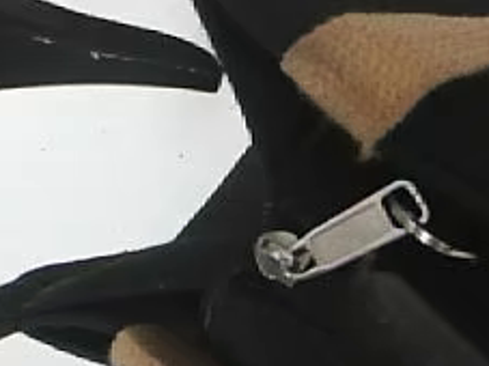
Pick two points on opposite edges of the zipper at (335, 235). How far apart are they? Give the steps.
True size ~ 3.1 cm
Edge pixels: (255, 247), (428, 222)
Size in the image = sqrt((428 - 255)**2 + (247 - 222)**2) = 175 px
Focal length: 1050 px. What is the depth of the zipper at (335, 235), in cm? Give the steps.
Distance from the camera = focal length * true size / size in the image = 1050 * 3.1 / 175 = 18.6 cm
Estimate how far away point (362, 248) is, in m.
0.188
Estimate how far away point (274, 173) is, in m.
0.195
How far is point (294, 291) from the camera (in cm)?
19.2
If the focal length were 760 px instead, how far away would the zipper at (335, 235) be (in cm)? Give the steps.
Distance from the camera = focal length * true size / size in the image = 760 * 3.1 / 175 = 13.5 cm
